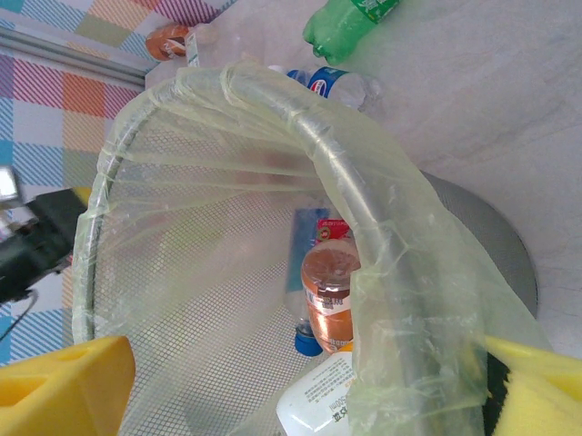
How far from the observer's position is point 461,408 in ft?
0.251

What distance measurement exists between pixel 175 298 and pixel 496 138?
324 millimetres

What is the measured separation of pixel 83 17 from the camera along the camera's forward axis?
67.8 centimetres

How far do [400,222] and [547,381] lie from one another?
43 millimetres

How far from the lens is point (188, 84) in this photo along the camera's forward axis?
175 mm

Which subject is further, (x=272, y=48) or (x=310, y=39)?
(x=272, y=48)

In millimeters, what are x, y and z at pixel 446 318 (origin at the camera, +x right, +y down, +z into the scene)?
(37, 23, 82)

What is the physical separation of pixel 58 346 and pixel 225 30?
0.717 metres

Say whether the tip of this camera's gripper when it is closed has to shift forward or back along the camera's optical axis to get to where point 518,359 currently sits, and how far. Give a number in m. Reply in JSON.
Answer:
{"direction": "back", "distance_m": 0.019}

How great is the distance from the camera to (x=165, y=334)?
0.301 metres

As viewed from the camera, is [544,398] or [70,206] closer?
[544,398]

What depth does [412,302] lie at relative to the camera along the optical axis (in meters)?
0.082

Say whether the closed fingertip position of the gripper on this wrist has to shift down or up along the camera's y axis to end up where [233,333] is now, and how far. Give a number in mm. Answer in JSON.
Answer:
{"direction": "down", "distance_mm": 72}

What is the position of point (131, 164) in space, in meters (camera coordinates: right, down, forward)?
(-0.108, -0.038, 0.247)

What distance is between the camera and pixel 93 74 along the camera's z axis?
2.728 ft

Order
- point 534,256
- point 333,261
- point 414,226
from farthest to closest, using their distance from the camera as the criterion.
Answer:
point 534,256 → point 333,261 → point 414,226

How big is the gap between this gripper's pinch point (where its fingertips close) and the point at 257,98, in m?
0.089

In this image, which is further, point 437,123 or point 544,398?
point 437,123

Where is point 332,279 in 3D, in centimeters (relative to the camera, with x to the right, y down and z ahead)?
(3.2, 4.2, 25.3)

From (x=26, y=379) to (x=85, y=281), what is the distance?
0.725ft

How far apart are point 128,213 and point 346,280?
168 mm

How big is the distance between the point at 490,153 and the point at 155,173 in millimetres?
294

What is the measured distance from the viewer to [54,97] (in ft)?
2.546

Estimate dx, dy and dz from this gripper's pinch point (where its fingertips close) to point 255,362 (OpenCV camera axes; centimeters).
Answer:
(-3.0, 9.9, 24.0)

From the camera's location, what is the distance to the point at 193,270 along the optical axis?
321 millimetres

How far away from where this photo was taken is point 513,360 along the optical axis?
73 millimetres

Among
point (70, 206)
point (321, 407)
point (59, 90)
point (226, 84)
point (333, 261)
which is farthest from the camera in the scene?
point (59, 90)
